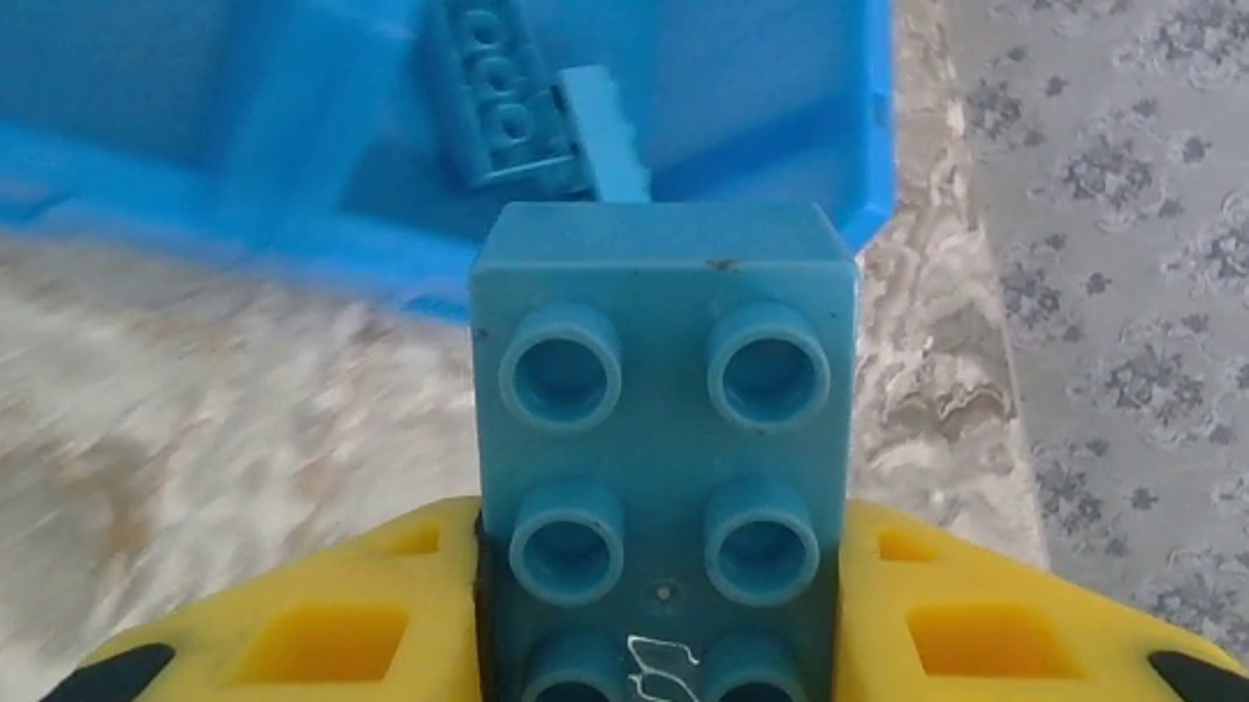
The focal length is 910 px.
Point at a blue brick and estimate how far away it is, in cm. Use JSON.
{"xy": [666, 344], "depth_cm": 7.1}
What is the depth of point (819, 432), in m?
0.072
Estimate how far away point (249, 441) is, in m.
0.250
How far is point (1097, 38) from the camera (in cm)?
50.7
